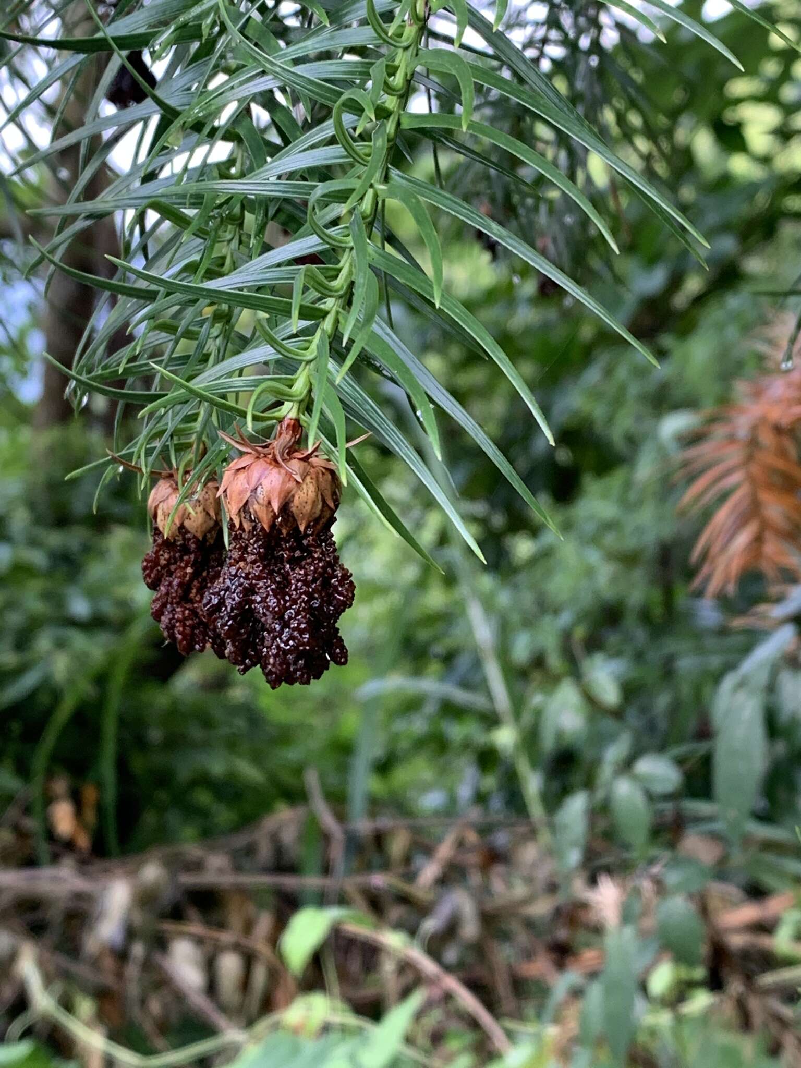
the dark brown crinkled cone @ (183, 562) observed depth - 34 cm
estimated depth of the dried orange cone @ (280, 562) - 32 cm
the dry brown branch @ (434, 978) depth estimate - 91 cm
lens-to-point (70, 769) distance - 114 cm
